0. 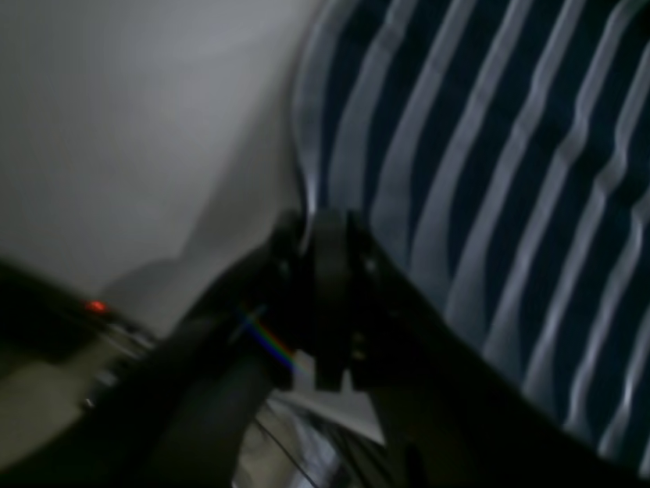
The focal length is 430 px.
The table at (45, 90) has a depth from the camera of 16.5 centimetres.
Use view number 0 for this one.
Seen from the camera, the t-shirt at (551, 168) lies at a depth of 20.1 centimetres.
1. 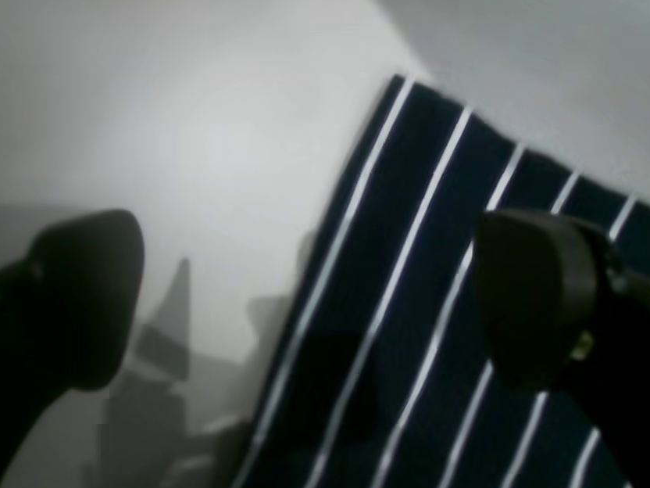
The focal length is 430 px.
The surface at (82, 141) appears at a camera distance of 16.2 centimetres.
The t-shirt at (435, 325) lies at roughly 16.4 centimetres from the camera.
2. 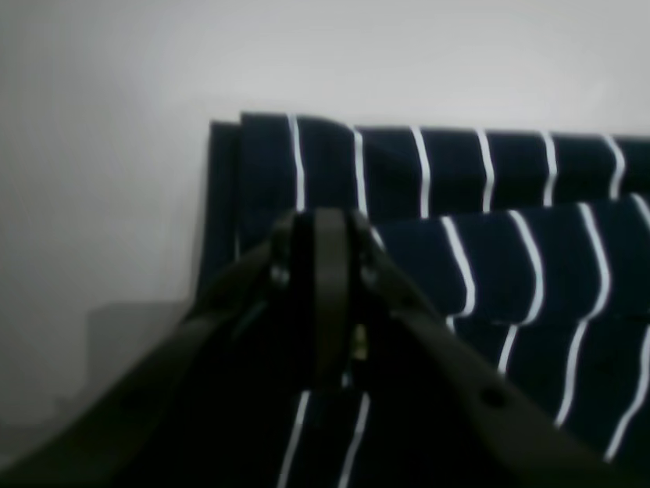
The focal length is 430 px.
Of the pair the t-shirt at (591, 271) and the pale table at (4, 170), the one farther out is the pale table.
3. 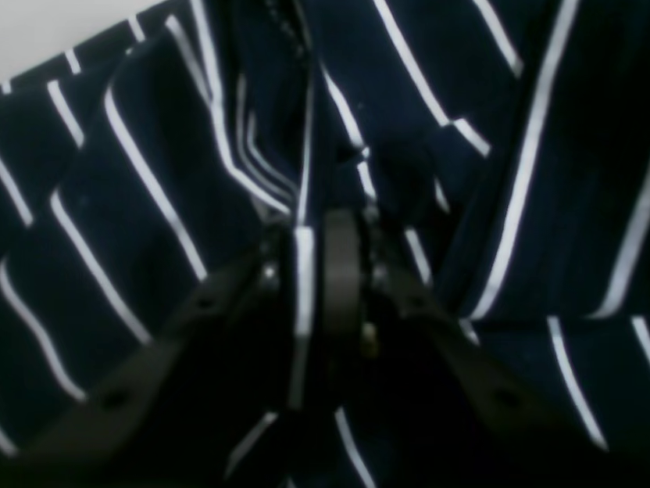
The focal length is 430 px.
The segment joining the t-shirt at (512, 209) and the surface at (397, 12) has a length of 7.1 centimetres.
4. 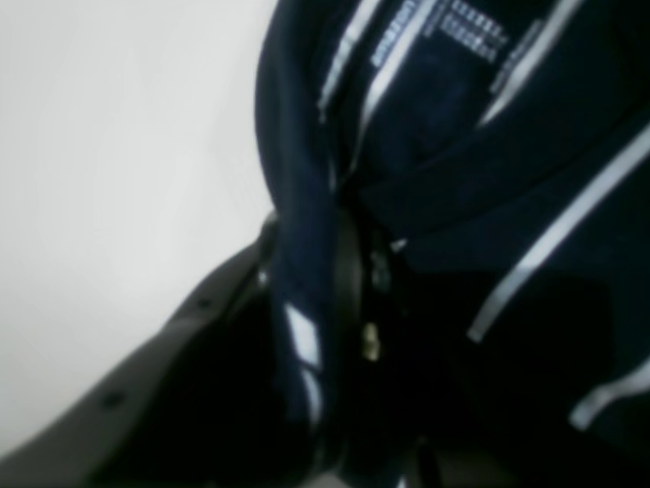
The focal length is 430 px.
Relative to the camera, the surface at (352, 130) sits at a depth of 10.5 centimetres.
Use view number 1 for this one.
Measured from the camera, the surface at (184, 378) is 16.0 centimetres away.
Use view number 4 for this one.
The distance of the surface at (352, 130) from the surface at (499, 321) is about 6.2 centimetres.
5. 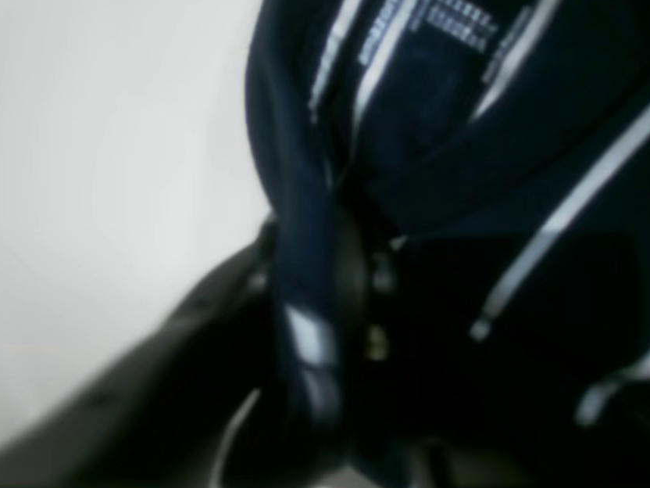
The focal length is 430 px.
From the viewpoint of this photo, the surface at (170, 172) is 11.5 centimetres away.
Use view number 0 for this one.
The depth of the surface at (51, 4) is 16.7 centimetres.
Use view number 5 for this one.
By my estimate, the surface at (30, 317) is 14.2 centimetres from the camera.
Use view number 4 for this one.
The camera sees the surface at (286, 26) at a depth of 9.9 centimetres.
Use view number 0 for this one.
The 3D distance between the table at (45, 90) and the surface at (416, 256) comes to 16.3 centimetres.
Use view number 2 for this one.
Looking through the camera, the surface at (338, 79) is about 18.9 centimetres away.
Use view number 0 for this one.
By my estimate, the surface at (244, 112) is 18.0 centimetres from the camera.
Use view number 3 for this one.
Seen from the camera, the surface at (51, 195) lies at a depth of 14.9 centimetres.
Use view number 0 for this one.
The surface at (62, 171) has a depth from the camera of 16.4 centimetres.
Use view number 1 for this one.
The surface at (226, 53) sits 16.7 centimetres from the camera.
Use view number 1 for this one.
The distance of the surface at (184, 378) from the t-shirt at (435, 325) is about 9.8 centimetres.
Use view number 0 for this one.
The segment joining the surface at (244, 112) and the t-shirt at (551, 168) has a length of 14.3 centimetres.
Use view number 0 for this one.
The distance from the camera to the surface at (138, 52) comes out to 17.3 centimetres.
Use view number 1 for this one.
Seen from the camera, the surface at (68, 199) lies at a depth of 16.0 centimetres.
